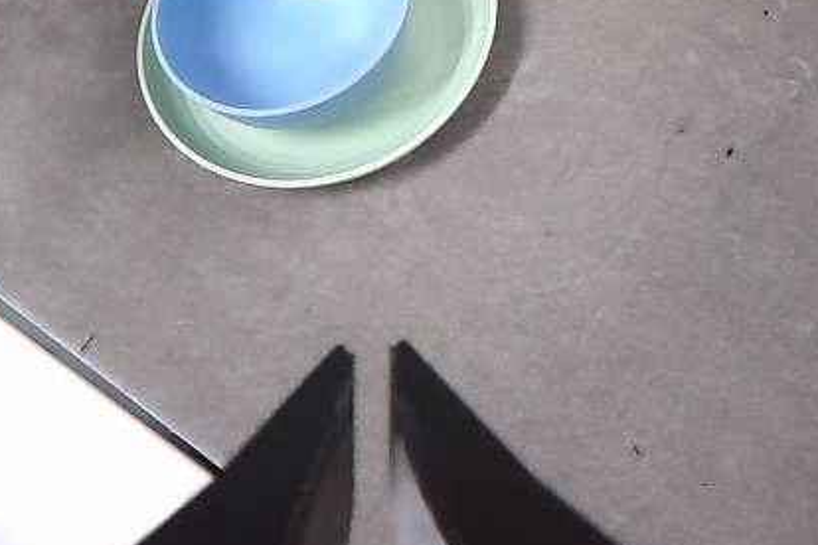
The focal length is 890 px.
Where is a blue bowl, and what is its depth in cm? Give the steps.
Pixel: (283, 0)
Opposite edges: (155, 9), (406, 9)
Size in the image = 406 - 155 = 251 px
Physical size ≈ 13.1 cm
Distance = focal length × physical size / size in the image = 890 × 13.1 / 251 = 46.5 cm
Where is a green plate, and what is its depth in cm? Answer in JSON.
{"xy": [437, 60], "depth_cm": 47.1}
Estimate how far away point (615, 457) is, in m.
0.378
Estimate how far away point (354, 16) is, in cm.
48.6
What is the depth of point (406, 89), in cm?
46.7
